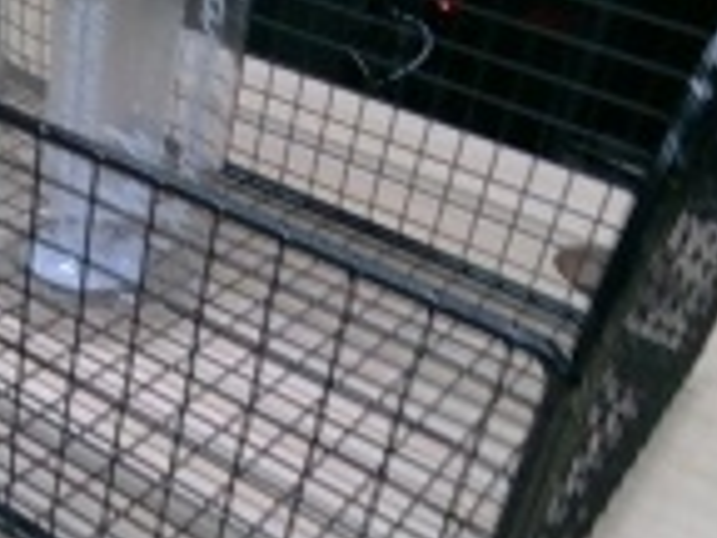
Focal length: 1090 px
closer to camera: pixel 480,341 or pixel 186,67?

Pixel 186,67 is closest.

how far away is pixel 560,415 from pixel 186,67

Looks like 0.156 m.

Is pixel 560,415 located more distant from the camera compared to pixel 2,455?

no

